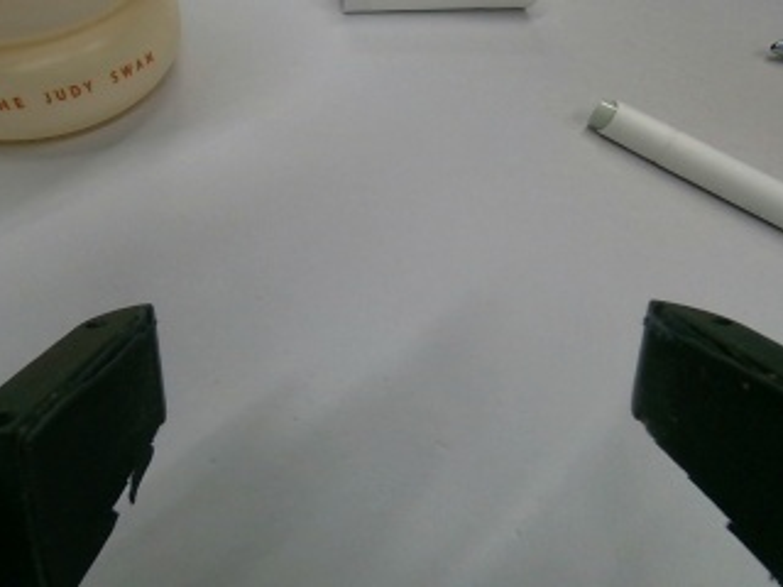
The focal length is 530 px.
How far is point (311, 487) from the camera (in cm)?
12.4
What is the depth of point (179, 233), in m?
0.161
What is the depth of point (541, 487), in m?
0.128
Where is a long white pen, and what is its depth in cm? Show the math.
Position in the image: (727, 177)
Opposite edges: (722, 198), (741, 161)
Apparent span = √((741 − 722)² + (198 − 161)²) = 42 px
Real span ≈ 1.3 cm
Depth = focal length × real span ÷ apparent span = 530 × 1.3 ÷ 42 = 16.4 cm
